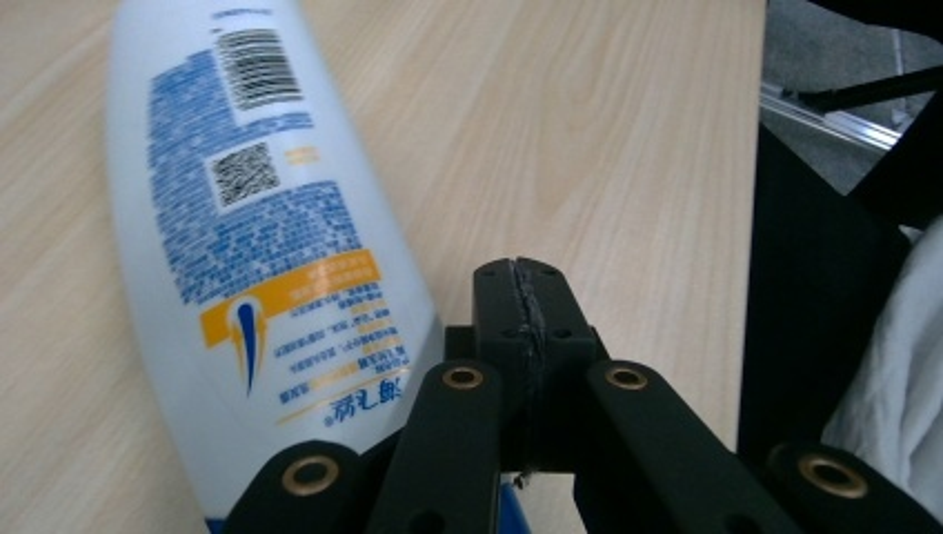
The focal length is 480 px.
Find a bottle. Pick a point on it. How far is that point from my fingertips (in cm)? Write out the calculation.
Where the fingertips would meet: pixel (512, 299), depth ≈ 11.4 cm
Bottle: pixel (261, 254), depth ≈ 10.6 cm
Ahead = object depth - fingertip depth = 10.6 - 11.4 = -0.8 cm
Right of the fingertips ≈ -5.6 cm
Down from the fingertips ≈ -1.0 cm
Straight-line distance = sqrt(ahead^2 + right^2 + down^2) = sqrt((-0.8)^2 + (-5.6)^2 + (-1.0)^2) = 5.7 cm
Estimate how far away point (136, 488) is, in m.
0.105
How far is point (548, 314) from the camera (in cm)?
8.5
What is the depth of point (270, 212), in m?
0.109
